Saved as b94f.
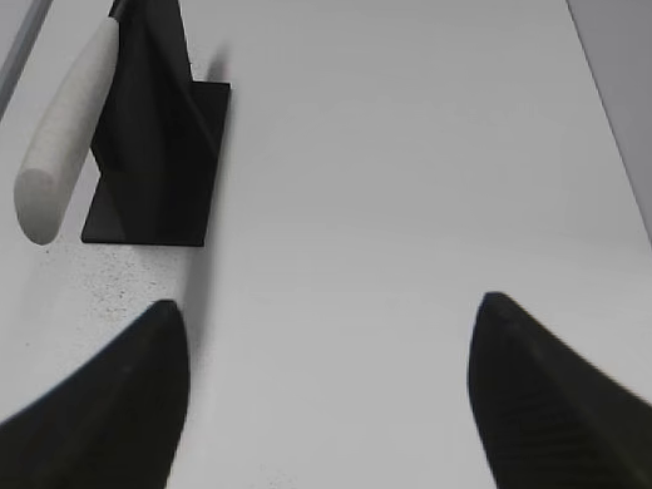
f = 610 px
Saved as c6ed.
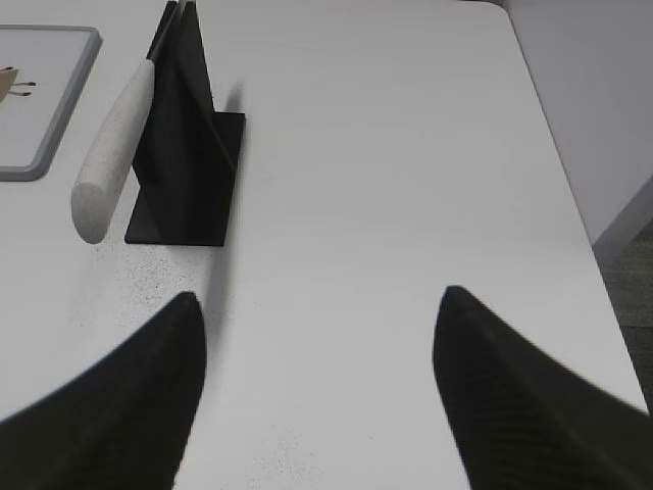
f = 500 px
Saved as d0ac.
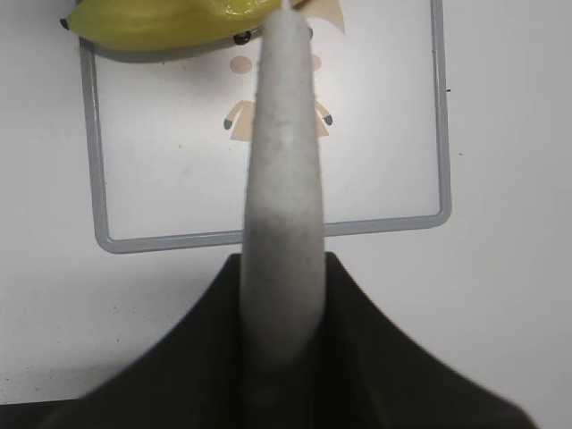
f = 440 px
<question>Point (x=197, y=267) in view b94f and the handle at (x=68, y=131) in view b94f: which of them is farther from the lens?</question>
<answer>point (x=197, y=267) in view b94f</answer>
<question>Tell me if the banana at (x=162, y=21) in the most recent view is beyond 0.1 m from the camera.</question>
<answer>yep</answer>
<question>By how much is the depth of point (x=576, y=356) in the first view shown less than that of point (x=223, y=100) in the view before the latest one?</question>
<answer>0.412 m</answer>
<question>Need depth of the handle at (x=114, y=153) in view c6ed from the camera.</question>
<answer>0.259 m</answer>
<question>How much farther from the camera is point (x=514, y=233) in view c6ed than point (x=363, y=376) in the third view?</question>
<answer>0.356 m</answer>
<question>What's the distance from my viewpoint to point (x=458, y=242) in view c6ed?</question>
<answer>0.415 m</answer>
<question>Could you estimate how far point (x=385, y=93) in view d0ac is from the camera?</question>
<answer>0.279 m</answer>
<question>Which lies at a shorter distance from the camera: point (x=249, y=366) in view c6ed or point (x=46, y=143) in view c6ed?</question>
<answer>point (x=249, y=366) in view c6ed</answer>
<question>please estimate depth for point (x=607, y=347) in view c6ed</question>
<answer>0.367 m</answer>
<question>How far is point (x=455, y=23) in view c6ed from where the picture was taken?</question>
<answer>0.595 m</answer>
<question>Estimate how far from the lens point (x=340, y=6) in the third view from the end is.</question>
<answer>0.551 m</answer>
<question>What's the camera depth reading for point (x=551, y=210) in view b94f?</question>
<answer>0.431 m</answer>
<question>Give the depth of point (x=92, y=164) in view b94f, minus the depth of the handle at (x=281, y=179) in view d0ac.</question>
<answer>0.359 m</answer>
